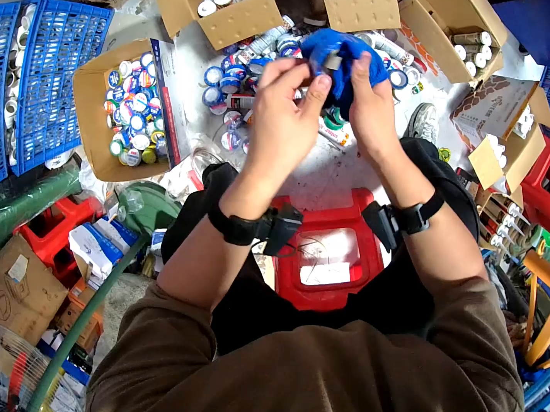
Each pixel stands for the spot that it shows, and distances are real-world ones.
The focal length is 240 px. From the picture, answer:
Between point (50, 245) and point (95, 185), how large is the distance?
1.263 ft

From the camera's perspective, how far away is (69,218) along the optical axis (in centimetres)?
86.4

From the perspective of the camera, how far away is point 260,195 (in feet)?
0.808

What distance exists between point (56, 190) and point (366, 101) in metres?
1.263

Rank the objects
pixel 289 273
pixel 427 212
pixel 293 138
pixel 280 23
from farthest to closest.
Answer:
pixel 289 273, pixel 280 23, pixel 427 212, pixel 293 138

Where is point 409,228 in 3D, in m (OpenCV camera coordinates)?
(0.171, 0.030, 0.268)

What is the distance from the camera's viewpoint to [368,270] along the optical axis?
59.7 centimetres

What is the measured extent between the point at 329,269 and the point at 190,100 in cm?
93.9

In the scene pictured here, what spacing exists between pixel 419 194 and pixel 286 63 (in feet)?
0.742

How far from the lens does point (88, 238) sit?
79.6 centimetres

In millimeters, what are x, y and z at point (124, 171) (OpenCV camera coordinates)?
(-588, -130, 793)

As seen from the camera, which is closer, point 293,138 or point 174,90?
point 293,138

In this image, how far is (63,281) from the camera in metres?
1.061

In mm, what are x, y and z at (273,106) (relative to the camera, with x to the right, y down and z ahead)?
(0, -95, 215)

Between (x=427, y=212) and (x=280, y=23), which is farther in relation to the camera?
(x=280, y=23)

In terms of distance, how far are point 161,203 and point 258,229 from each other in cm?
80.0

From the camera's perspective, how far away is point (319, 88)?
22.7 cm

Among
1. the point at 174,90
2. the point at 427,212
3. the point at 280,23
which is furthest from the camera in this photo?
the point at 174,90

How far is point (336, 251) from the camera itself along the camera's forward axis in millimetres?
1053

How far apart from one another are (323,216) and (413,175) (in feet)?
2.223

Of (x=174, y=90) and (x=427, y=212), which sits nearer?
(x=427, y=212)

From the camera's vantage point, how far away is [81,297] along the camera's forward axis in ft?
2.946

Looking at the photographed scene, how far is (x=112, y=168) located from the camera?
77.0 cm
